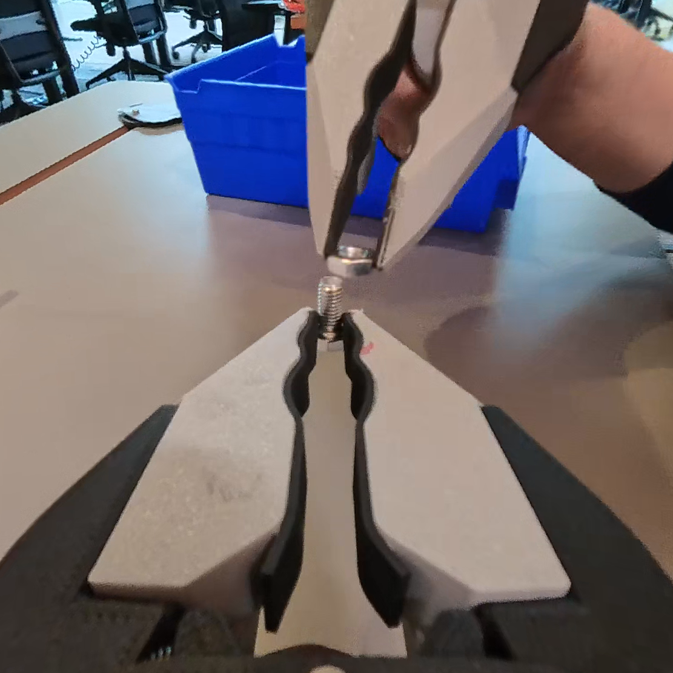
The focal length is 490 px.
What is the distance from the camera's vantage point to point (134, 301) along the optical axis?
342 mm

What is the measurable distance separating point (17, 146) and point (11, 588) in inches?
26.63

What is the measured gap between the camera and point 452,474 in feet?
0.262

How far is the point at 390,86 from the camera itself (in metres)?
0.174

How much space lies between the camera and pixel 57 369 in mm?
287

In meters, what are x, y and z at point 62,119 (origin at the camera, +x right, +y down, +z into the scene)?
(-0.375, -0.292, 0.680)

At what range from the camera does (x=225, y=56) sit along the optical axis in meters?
0.488

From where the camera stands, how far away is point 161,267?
0.376 metres

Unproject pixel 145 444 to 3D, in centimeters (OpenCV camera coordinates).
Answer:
(-3.4, 2.0, 8.5)

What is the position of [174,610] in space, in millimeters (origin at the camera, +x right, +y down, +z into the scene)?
(-21, 35, 60)

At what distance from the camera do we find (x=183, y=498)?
75mm

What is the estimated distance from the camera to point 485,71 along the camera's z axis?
150mm

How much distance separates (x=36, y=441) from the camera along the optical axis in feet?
0.802
